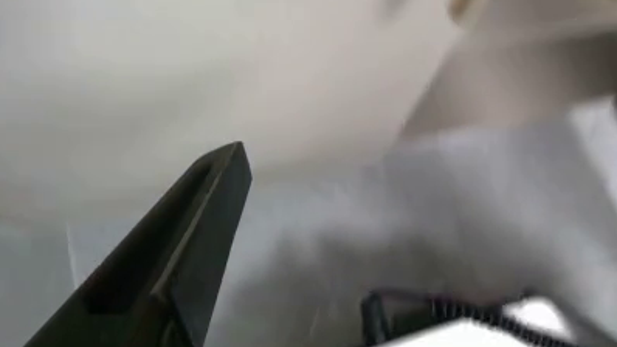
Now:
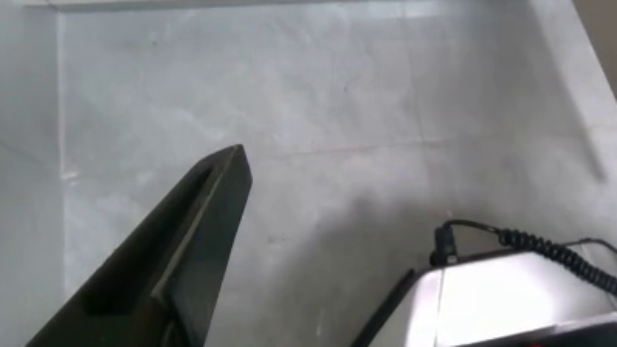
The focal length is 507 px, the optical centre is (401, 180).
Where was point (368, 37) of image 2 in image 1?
[406, 185]
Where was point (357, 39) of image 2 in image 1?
[394, 189]
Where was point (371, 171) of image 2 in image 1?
hidden
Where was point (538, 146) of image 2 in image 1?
[597, 278]
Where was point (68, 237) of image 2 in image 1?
out of view
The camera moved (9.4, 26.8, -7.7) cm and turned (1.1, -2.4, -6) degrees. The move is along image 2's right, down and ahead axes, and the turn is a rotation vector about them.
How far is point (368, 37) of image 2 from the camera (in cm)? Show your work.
Same point in image 1: (406, 185)
Lens distortion: small
Without the rotation = (406, 185) rotated by (-1.1, 2.4, 6) degrees = (426, 196)
Parallax in y = 196 - 37 = 159 px
Pixels from centre = 196 - 180 = 16 px
Depth = (focal length × move down - pixels from centre × move ahead) / parallax = (507 × 26.8 - 16 × (-7.7)) / 159 = (13587.6 - (-123.2)) / 159 = 13710.8 / 159 = 86.2 cm
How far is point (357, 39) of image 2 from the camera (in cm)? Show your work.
Same point in image 1: (394, 189)
Lens distortion: small
Without the rotation = (394, 189) rotated by (-1.1, 2.4, 6) degrees = (414, 199)
Parallax in y = 199 - 39 = 160 px
Pixels from centre = 199 - 180 = 19 px
Depth = (focal length × move down - pixels from centre × move ahead) / parallax = (507 × 26.8 - 19 × (-7.7)) / 160 = (13587.6 - (-146.3)) / 160 = 13733.9 / 160 = 85.8 cm
